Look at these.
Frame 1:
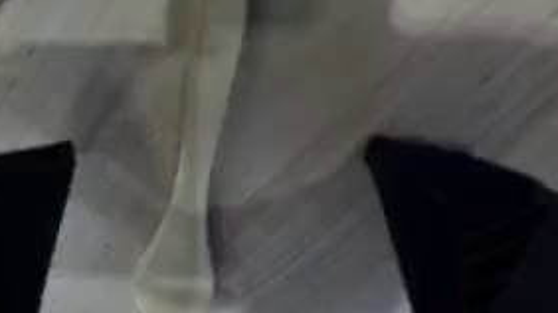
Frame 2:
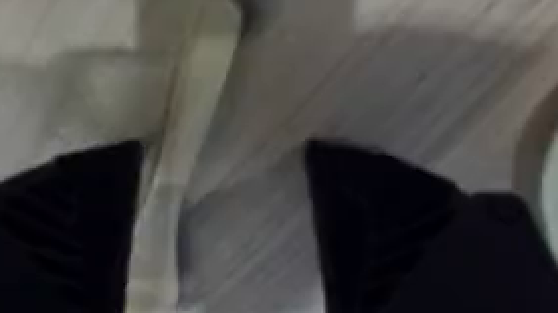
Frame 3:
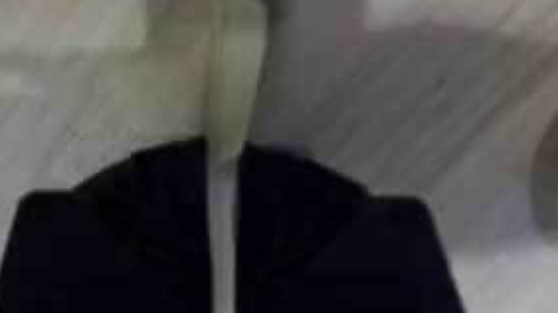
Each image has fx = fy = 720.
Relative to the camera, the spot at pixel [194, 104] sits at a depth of 20.0cm.
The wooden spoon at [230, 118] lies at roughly 18.8cm from the camera.
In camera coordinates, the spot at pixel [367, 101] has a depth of 20.4cm.
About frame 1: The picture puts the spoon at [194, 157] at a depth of 20.4cm.
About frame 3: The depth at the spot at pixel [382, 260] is 15.6cm.
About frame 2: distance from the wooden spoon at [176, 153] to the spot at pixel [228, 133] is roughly 1.6cm
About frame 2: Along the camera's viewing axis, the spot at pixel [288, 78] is 19.9cm out.
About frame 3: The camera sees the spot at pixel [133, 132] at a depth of 20.4cm.
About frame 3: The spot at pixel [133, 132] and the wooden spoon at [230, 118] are 3.3cm apart.
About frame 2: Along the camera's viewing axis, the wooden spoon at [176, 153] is 19.8cm out.
